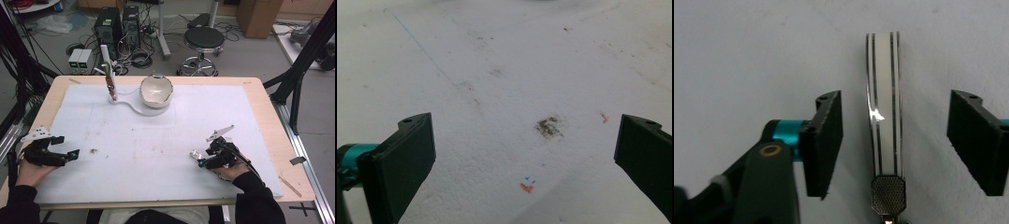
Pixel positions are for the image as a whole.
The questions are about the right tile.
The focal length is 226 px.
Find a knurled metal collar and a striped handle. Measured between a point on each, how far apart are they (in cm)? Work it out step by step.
Knurled metal collar: at (887, 190), depth ≈ 10.3 cm
Striped handle: at (884, 104), depth ≈ 11.0 cm
Difference across the image ≈ 3.9 cm
Depth difference = 11.0 - 10.3 = 0.7 cm
Distance = √(difference across the image² + depth difference²) = √(3.9² + 0.7²) = 4.0 cm
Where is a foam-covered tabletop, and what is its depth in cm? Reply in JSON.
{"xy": [731, 38], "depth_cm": 14.3}
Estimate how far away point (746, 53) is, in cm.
14.0
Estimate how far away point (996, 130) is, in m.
0.07
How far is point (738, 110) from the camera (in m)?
0.13
